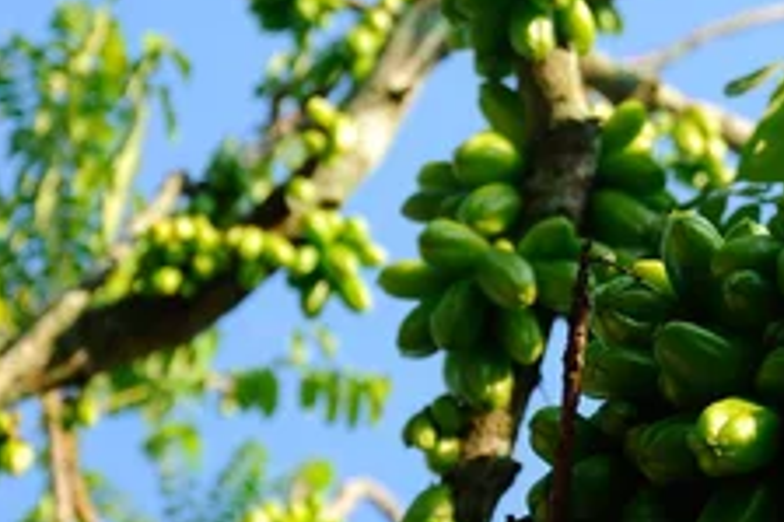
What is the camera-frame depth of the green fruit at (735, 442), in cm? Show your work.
Edges: (690, 437), (779, 437)
True size across the view: about 9.3 cm
Size in pixels = 779 - 690 = 89 px
Focal length: about 2070 px
Distance = focal length * true size / size in pixels = 2070 * 9.3 / 89 = 216.3 cm
